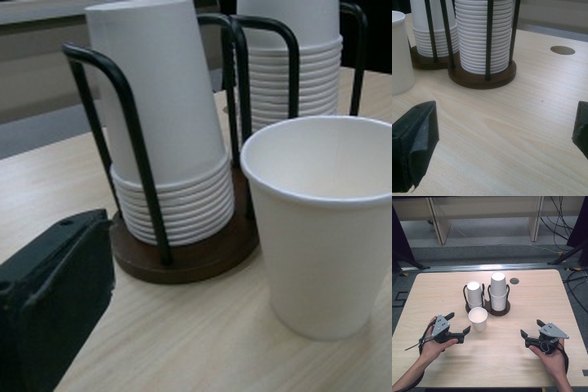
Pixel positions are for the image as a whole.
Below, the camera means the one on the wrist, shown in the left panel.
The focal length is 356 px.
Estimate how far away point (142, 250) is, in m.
0.216
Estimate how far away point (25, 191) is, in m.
0.313
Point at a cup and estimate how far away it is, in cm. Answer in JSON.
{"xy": [335, 221], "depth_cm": 12.2}
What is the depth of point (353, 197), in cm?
17.7
